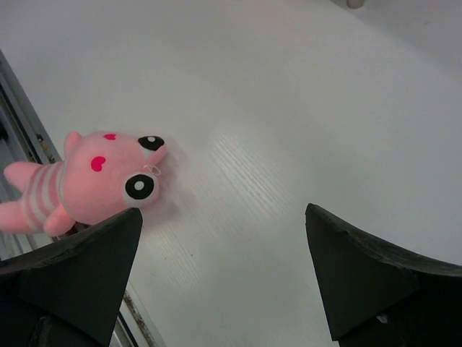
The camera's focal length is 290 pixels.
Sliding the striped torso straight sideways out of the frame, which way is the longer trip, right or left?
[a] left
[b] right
[b]

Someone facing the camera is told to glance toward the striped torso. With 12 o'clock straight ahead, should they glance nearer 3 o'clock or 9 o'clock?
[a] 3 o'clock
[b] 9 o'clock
[a]

